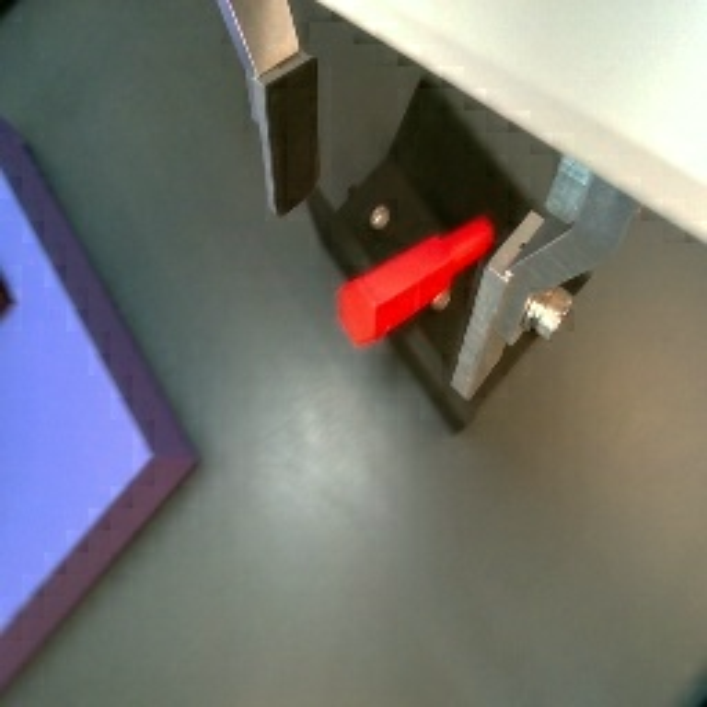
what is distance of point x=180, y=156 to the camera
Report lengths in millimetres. 289 millimetres
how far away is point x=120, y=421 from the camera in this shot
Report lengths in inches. 8.1 inches
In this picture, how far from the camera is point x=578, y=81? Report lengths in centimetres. 6.4 centimetres
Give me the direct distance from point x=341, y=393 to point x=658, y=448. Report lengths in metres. 0.172 metres
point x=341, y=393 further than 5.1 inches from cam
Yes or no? yes
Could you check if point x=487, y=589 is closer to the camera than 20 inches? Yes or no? yes
